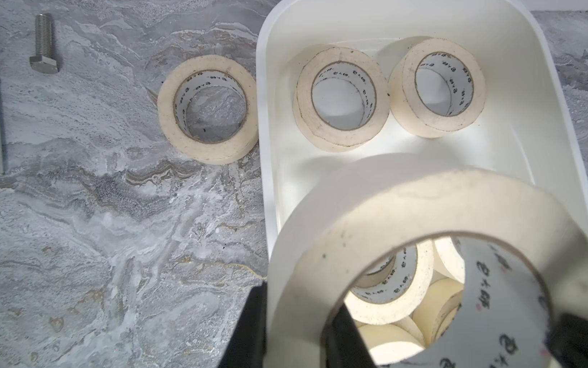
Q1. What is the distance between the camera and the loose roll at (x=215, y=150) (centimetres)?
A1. 26.1 centimetres

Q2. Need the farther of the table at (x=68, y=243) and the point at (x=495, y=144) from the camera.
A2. the point at (x=495, y=144)

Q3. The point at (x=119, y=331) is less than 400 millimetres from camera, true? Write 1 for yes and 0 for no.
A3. 1

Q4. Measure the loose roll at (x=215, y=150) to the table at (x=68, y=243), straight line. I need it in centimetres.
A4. 18.9 centimetres

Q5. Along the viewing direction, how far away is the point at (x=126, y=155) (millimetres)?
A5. 286 millimetres

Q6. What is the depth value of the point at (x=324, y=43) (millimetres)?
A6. 300 millimetres

